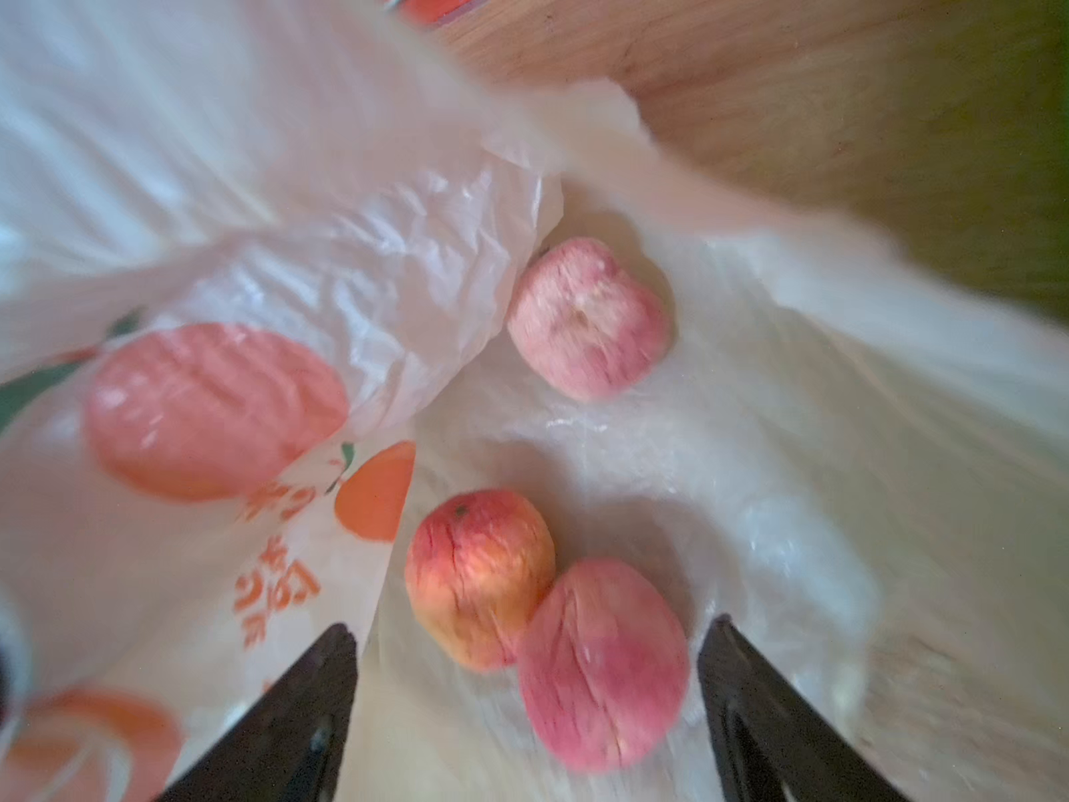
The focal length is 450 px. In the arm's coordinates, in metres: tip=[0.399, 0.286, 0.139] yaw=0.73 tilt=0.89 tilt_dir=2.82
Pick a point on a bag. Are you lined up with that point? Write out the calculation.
Bag: pixel (889, 472)
Going straight down, the gripper lands at: (678, 589)
Gap right in the image ≈ 0.078 m
Gap up in the image ≈ 0.043 m
Image right, in the arm's axes = (cos(yaw), sin(yaw)) = (cos(0.73), sin(0.73)) = (0.745, 0.667)
Image up, in the arm's axes = (-sin(yaw), cos(yaw)) = (-0.667, 0.745)
Move = gap right × image right + gap up × image up = 0.078 × (0.745, 0.667) + 0.043 × (-0.667, 0.745) = (0.029, 0.084) m
Target = tip + move = (0.399, 0.286) + (0.029, 0.084) = (0.428, 0.370) m
Length of the move = √(0.029² + 0.084²) = 0.089 m
Lined up (within 0.02 m)? 0.089 ≥ 0.02, so no
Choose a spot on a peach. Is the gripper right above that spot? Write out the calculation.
Peach: pixel (480, 558)
Going straight down, the gripper lands at: (678, 589)
Gap right in the image ≈ -0.070 m
Gap up in the image ≈ 0.012 m
Image right, in the arm's axes = (cos(yaw), sin(yaw)) = (cos(0.73), sin(0.73)) = (0.745, 0.667)
Image up, in the arm's axes = (-sin(yaw), cos(yaw)) = (-0.667, 0.745)
Move = gap right × image right + gap up × image up = -0.070 × (0.745, 0.667) + 0.012 × (-0.667, 0.745) = (-0.060, -0.038) m
Target = tip + move = (0.399, 0.286) + (-0.060, -0.038) = (0.339, 0.248) m
Length of the move = √((-0.060)² + (-0.038)²) = 0.071 m
Lined up (within 0.02 m)? 0.071 ≥ 0.02, so no
